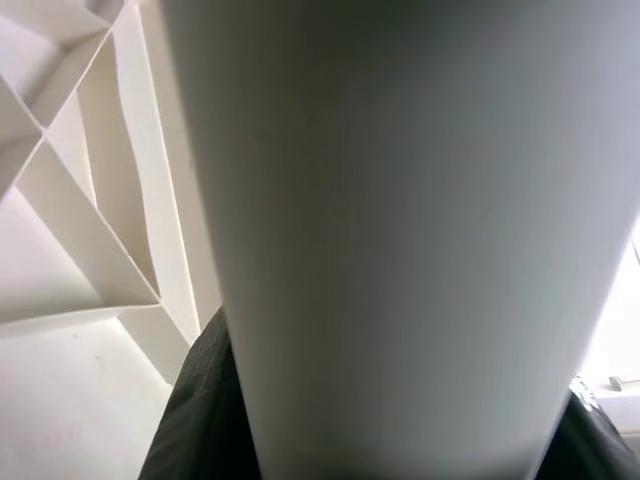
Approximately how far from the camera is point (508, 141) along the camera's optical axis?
4.2cm

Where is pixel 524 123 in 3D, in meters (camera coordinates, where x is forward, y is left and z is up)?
(0.042, -0.021, 0.011)

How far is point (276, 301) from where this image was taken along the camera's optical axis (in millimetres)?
53

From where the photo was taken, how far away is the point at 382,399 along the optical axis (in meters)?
0.05

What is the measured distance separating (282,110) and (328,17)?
1.0cm

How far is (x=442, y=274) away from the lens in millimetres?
47

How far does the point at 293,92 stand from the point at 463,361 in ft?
0.13

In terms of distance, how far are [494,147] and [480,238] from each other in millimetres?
10

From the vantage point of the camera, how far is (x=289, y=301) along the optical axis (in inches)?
2.04

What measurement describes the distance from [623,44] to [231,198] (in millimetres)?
45

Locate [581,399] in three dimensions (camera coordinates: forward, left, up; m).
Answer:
(0.063, -0.042, -0.028)

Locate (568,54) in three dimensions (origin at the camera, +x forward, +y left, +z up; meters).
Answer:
(0.039, -0.025, 0.017)

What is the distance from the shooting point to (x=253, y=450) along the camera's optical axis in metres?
0.06

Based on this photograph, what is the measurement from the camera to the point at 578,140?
0.139 feet

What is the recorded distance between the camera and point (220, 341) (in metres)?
0.07

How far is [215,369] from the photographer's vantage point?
2.50 inches

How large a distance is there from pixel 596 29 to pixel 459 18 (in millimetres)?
13
